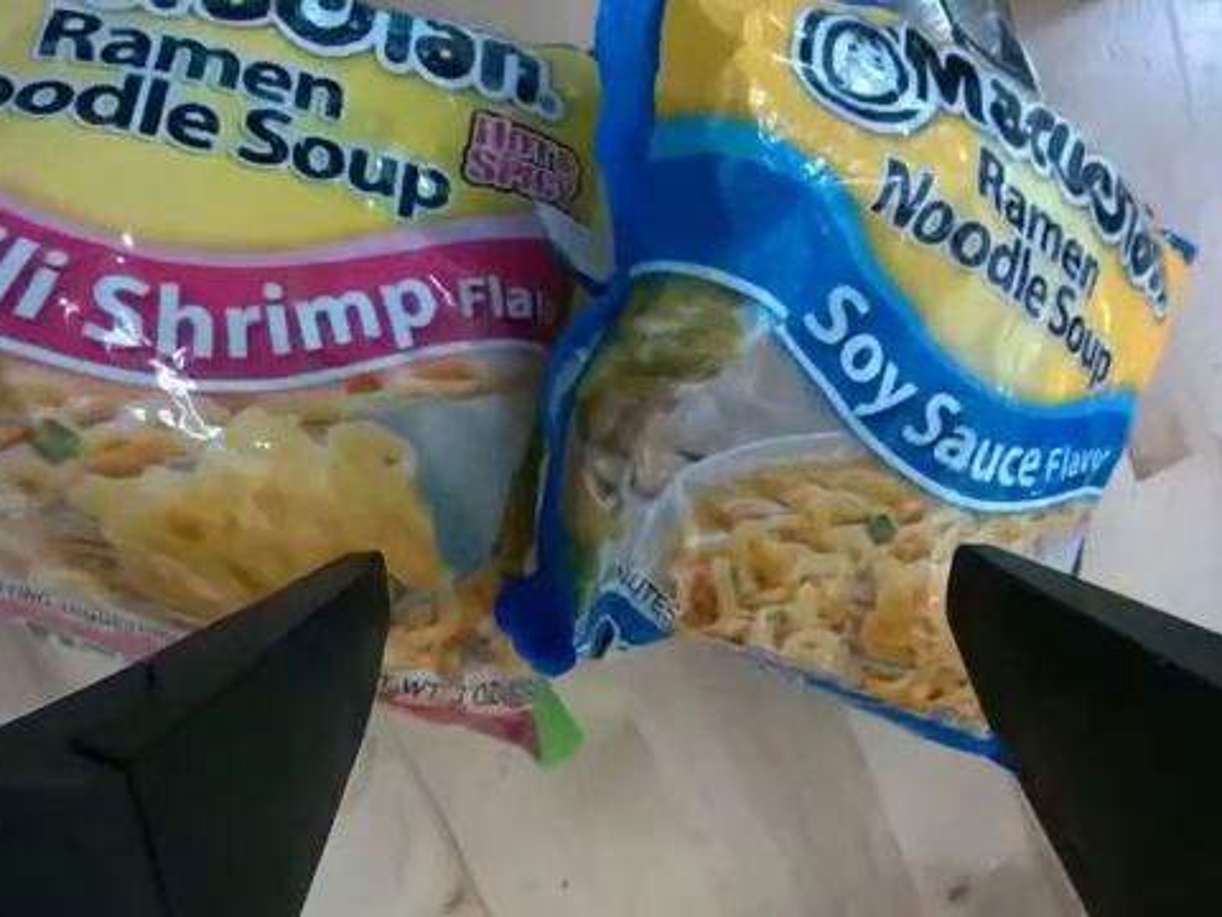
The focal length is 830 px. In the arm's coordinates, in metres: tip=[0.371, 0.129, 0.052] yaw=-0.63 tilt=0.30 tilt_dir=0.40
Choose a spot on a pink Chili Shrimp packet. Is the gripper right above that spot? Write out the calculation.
Pink Chili Shrimp packet: at (182, 332)
Where the gripper would land: (671, 573)
Offset right in the image ≈ -0.063 m
Offset up in the image ≈ 0.033 m
Image right, in the arm's axes = (cos(yaw), sin(yaw)) = (cos(-0.63), sin(-0.63)) = (0.808, -0.589)
Image up, in the arm's axes = (-sin(yaw), cos(yaw)) = (0.589, 0.808)
Move = offset right × image right + offset up × image up = -0.063 × (0.808, -0.589) + 0.033 × (0.589, 0.808) = (-0.031, 0.064) m
New position = tip + move = (0.371, 0.129) + (-0.031, 0.064) = (0.340, 0.193) m
Length of the move = √((-0.031)² + 0.064²) = 0.071 m
Lined up (within 0.02 m)? 0.071 ≥ 0.02, so no
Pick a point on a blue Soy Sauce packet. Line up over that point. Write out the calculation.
Blue Soy Sauce packet: at (917, 383)
Where the gripper would land: (671, 573)
Offset right in the image ≈ 0.037 m
Offset up in the image ≈ 0.027 m
Image right, in the arm's axes = (cos(yaw), sin(yaw)) = (cos(-0.63), sin(-0.63)) = (0.808, -0.589)
Image up, in the arm's axes = (-sin(yaw), cos(yaw)) = (0.589, 0.808)
Move = offset right × image right + offset up × image up = 0.037 × (0.808, -0.589) + 0.027 × (0.589, 0.808) = (0.046, 0.000) m
New position = tip + move = (0.371, 0.129) + (0.046, 0.000) = (0.417, 0.129) m
Length of the move = √(0.046² + 0.000²) = 0.046 m
Lined up before the move (within 0.02 m)? 0.046 ≥ 0.02, so no
